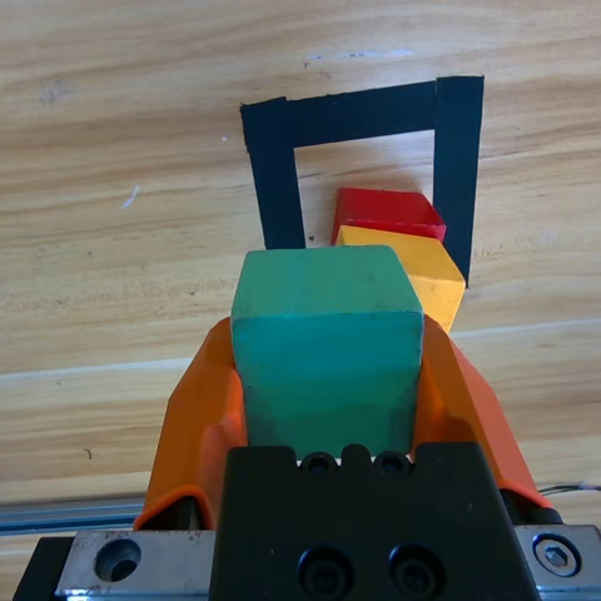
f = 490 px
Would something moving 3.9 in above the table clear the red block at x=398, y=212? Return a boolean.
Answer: true
